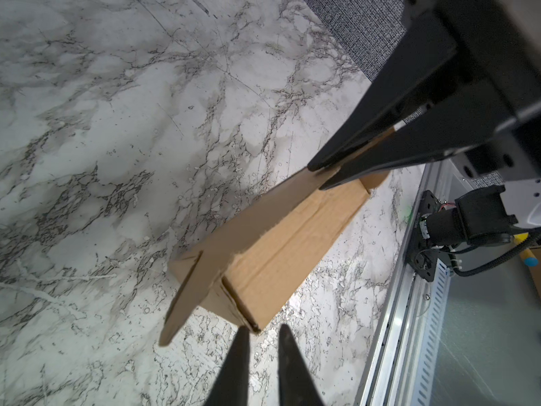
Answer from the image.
[request] Depth of point (134, 157) minus depth of point (355, 175)?
[reply] 132 mm
[request] Point (134, 297) is it farther from camera than point (415, 355)?
[reply] no
[request] For this image, determine the depth of point (352, 64).
[reply] 565 mm
[request] Along the optical axis, what's the offset from point (19, 326) to point (67, 183)?
[reply] 45 mm
